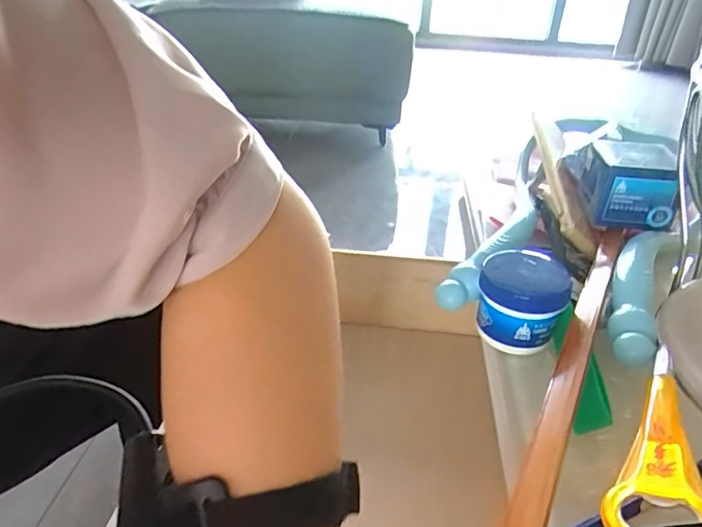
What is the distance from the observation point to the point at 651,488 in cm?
20.4

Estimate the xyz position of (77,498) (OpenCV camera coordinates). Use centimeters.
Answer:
(-35.3, 30.3, 69.4)

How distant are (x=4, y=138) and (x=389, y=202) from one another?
1.42m

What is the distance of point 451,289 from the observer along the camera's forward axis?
330mm

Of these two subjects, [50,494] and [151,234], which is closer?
[151,234]

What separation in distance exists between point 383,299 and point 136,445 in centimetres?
43.0

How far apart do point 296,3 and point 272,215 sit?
1.76 metres

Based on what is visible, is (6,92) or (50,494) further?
(50,494)

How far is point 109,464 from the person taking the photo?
27.63 inches

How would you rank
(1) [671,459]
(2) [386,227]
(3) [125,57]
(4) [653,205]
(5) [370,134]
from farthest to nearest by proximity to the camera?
1. (5) [370,134]
2. (2) [386,227]
3. (4) [653,205]
4. (1) [671,459]
5. (3) [125,57]

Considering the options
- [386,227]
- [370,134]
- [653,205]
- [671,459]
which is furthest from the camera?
[370,134]

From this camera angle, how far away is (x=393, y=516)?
431mm

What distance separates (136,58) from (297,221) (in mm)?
85

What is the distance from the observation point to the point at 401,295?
25.03 inches

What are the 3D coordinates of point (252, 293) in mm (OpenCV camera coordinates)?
(-40, 12, 219)

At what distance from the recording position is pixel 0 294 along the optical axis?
206 mm

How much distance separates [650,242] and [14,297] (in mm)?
362

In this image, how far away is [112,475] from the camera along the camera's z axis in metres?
0.70

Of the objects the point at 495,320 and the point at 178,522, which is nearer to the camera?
the point at 178,522

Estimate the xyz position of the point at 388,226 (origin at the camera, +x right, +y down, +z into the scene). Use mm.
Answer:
(108, -106, 1535)

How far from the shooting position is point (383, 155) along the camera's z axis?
2019 millimetres

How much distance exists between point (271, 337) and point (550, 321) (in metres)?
0.17

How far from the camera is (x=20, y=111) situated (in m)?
0.16
